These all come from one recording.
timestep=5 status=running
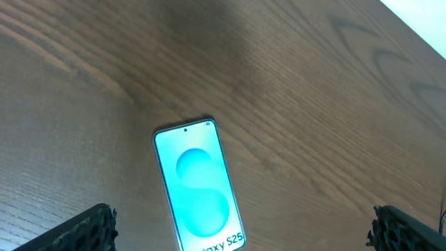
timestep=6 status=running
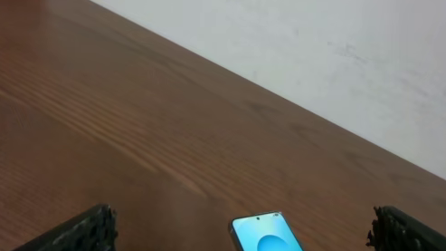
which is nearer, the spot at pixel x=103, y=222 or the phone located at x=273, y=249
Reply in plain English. That would be the spot at pixel x=103, y=222.
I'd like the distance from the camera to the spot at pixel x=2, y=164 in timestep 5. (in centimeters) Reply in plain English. Close to 25.9 centimetres.
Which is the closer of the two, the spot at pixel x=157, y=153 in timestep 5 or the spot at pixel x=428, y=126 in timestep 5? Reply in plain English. The spot at pixel x=157, y=153 in timestep 5 is nearer.
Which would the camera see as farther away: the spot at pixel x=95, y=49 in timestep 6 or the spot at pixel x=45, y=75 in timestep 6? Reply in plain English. the spot at pixel x=95, y=49 in timestep 6
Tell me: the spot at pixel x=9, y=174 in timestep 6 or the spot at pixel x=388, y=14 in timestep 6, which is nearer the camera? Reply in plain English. The spot at pixel x=9, y=174 in timestep 6 is closer.
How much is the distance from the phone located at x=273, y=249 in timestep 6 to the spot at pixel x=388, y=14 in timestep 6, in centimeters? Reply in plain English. It comes to 45.9 centimetres.
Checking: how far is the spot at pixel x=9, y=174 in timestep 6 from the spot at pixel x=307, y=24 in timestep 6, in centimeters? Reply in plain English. That's roughly 50.5 centimetres.
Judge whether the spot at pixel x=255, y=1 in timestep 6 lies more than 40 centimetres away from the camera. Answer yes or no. Yes.
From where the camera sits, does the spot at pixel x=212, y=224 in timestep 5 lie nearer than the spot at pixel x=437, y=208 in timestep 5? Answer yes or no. Yes.
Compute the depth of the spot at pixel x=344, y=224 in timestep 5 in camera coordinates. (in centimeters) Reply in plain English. 39.5 centimetres from the camera.
